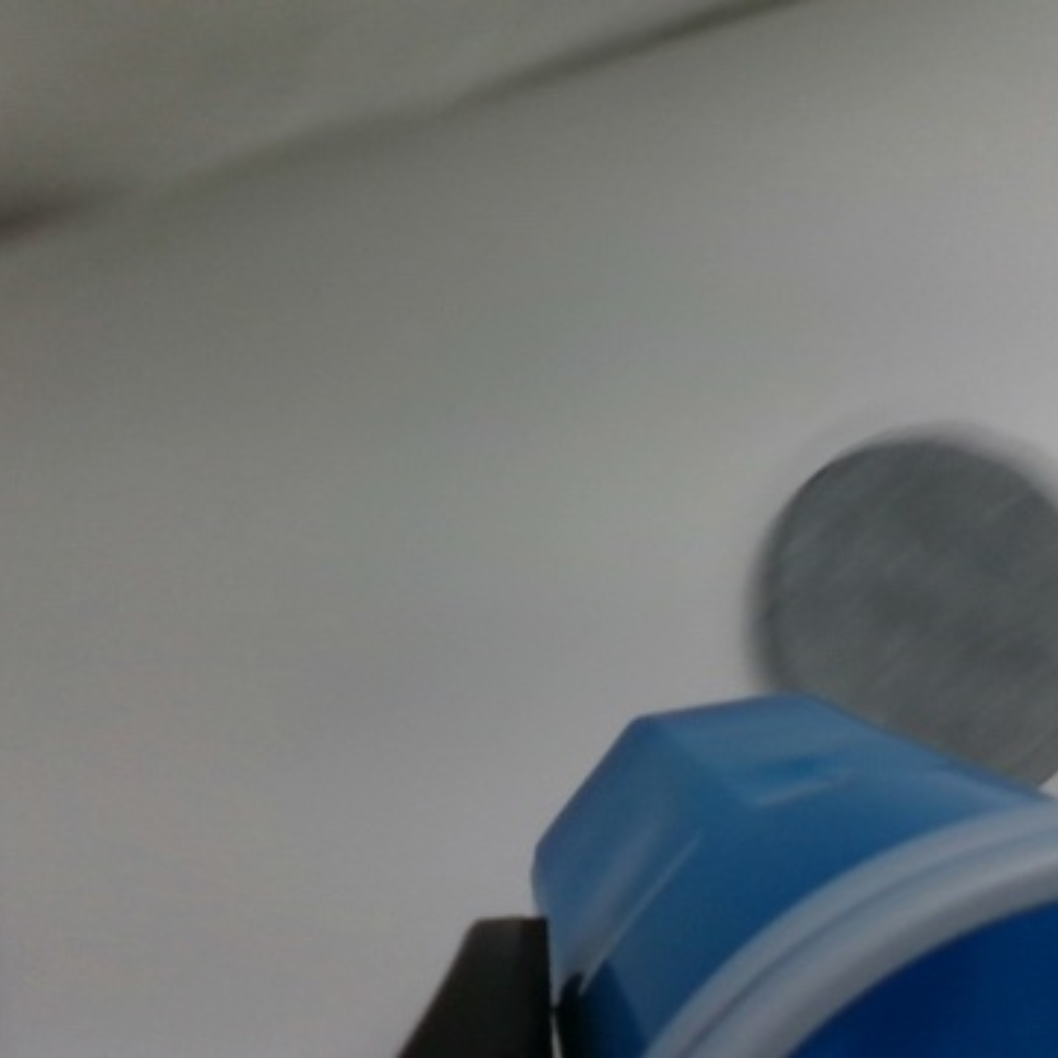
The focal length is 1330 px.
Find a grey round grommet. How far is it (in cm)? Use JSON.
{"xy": [930, 589], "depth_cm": 30.8}
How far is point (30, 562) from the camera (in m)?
0.287
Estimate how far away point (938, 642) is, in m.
0.304
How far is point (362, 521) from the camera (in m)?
0.297
